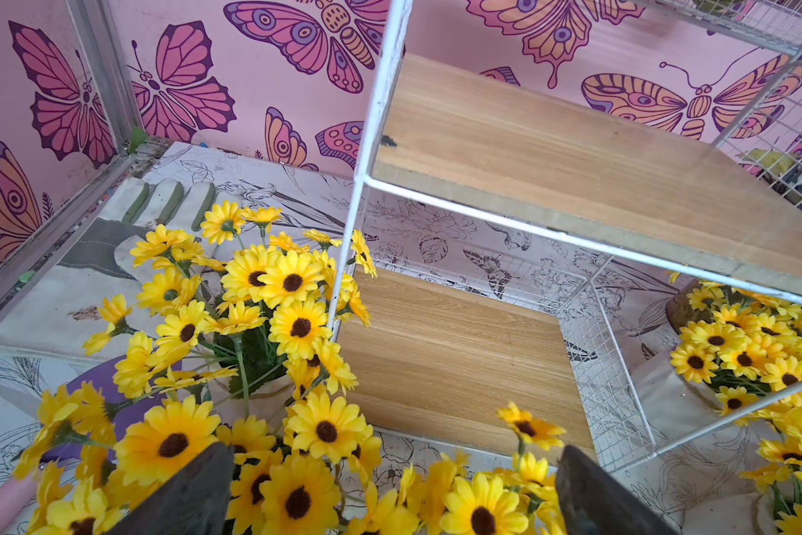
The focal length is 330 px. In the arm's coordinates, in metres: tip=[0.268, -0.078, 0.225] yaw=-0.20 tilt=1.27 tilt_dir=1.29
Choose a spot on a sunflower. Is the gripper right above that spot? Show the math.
Sunflower: at (162, 442)
Spot straight below the gripper: (355, 516)
Gap right in the image ≈ -0.087 m
Gap up in the image ≈ 0.022 m
Image right, in the arm's axes = (cos(yaw), sin(yaw)) = (cos(-0.20), sin(-0.20)) = (0.980, -0.199)
Image up, in the arm's axes = (-sin(yaw), cos(yaw)) = (0.199, 0.980)
Move = gap right × image right + gap up × image up = -0.087 × (0.980, -0.199) + 0.022 × (0.199, 0.980) = (-0.081, 0.039) m
New position = tip + move = (0.268, -0.078) + (-0.081, 0.039) = (0.187, -0.039) m
Distance to move = √((-0.081)² + 0.039²) = 0.090 m
Lined up (within 0.02 m)? 0.090 ≥ 0.02, so no
